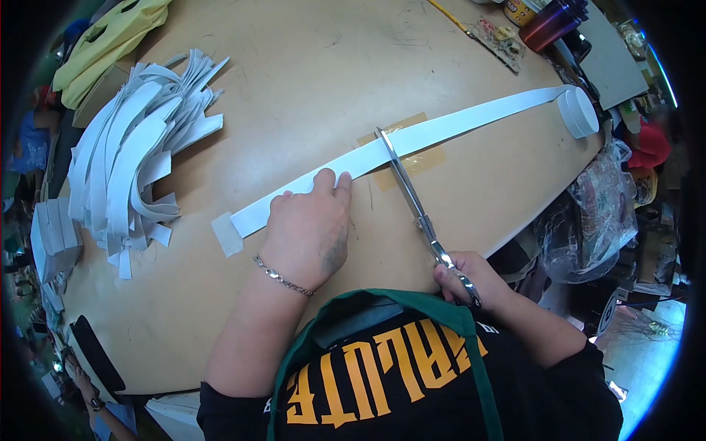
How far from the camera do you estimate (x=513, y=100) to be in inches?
10.64

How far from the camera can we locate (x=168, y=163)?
0.19 metres

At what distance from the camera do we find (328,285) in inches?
10.67

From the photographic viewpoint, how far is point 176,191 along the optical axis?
0.820ft

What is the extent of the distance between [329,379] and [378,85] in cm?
34.6

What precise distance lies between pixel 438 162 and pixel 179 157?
0.36 meters

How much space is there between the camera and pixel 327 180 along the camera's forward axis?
217 mm

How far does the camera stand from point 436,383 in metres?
0.14

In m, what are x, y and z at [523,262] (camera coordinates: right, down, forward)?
(0.579, 0.124, 0.592)

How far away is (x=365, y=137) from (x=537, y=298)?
49.69 inches

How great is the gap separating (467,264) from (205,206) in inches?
13.25

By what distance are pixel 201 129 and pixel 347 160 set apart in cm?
20.1

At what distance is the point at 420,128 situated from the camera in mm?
265

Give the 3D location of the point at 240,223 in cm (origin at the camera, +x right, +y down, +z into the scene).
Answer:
(-13.8, -0.2, 25.9)

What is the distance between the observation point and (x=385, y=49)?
0.26 m

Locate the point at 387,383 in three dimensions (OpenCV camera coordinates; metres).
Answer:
(0.034, 0.145, 0.168)

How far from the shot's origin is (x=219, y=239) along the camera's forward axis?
0.854ft

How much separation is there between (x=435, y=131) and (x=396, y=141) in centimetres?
5.9
